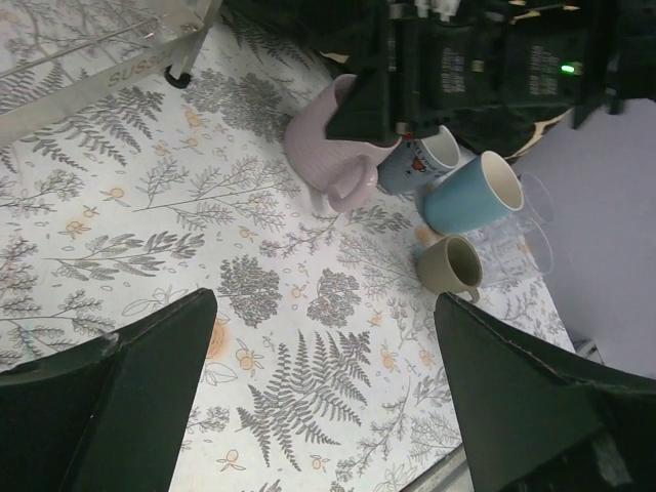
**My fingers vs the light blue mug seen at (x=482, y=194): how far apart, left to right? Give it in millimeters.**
184 to the right

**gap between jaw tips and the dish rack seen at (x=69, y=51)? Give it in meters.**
0.331

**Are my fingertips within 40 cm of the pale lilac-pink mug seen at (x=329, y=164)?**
Yep

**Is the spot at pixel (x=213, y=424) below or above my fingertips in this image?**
Below

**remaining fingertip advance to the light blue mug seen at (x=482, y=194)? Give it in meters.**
0.270

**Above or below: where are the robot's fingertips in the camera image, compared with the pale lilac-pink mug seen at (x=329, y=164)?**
Below

